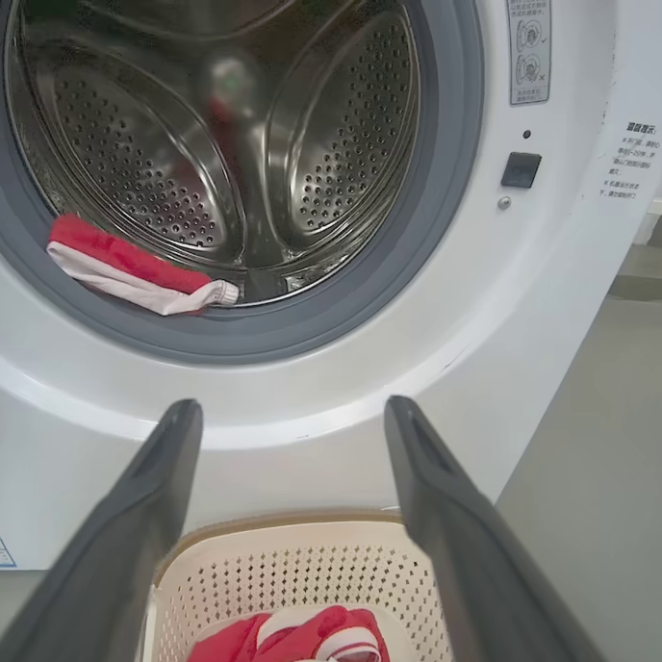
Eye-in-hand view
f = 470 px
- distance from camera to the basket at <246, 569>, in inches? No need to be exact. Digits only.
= 18
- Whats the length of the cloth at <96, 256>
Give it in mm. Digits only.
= 136
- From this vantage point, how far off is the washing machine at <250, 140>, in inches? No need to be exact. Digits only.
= 23
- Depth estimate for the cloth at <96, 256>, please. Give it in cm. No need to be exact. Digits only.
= 37
